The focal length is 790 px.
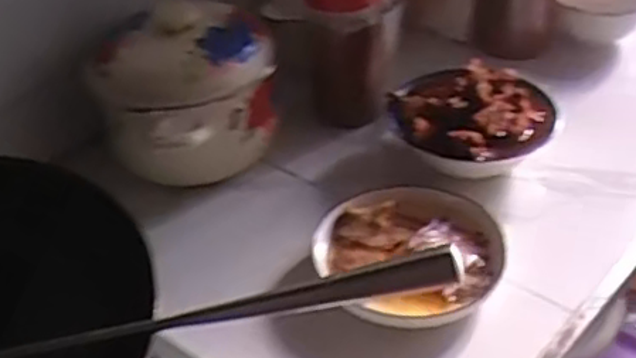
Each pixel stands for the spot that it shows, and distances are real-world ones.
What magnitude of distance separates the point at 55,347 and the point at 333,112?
23.71 inches

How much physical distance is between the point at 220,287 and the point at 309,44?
0.314 m

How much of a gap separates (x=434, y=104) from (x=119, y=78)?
0.332m

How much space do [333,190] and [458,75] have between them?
194mm

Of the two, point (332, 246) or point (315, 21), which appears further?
point (315, 21)

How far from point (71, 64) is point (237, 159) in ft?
0.654

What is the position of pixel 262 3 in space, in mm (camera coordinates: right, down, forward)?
(-73, -231, 1041)

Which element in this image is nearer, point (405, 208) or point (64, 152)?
point (405, 208)

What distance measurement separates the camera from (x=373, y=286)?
447 millimetres

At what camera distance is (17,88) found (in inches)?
33.10

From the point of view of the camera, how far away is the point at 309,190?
34.73 inches

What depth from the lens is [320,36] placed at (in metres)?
0.957

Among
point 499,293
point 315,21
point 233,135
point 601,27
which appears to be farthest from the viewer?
point 601,27

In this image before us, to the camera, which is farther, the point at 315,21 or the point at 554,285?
the point at 315,21

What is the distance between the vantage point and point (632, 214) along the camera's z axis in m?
0.843

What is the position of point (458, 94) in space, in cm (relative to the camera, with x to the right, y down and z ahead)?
(14.9, -9.1, 85.0)

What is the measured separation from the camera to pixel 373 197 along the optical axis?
2.591ft

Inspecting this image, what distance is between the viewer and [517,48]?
1.336m

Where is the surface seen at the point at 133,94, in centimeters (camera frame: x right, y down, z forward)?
(-18.8, -8.7, 80.7)

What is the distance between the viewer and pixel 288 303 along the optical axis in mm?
459

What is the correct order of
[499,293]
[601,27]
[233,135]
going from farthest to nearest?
[601,27] > [233,135] > [499,293]

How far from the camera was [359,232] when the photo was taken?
0.771m

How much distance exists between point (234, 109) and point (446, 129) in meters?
0.217
